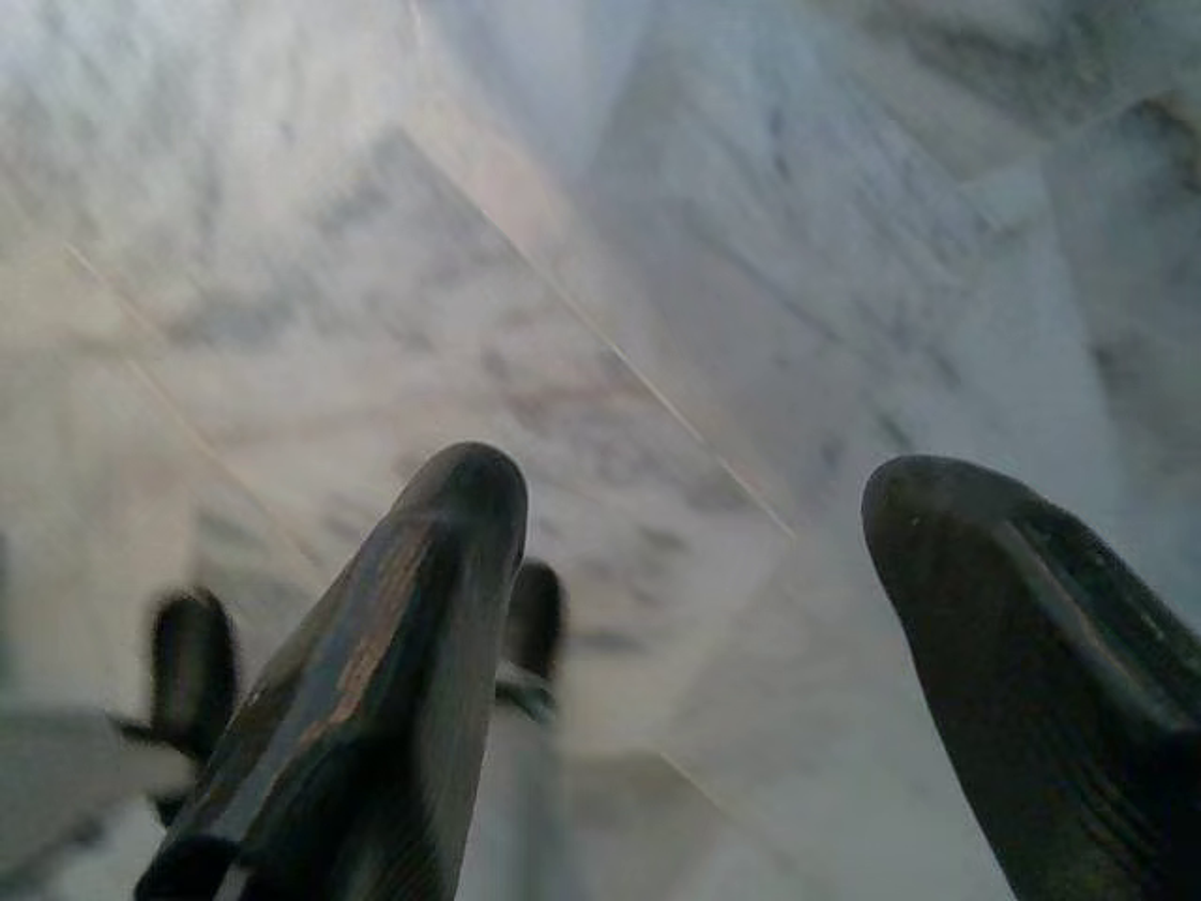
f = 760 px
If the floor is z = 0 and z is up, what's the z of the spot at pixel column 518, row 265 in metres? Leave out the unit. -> 0.000
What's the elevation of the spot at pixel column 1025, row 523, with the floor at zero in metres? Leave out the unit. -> 0.572
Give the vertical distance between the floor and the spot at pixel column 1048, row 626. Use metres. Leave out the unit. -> 0.579
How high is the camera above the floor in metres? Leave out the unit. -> 0.645
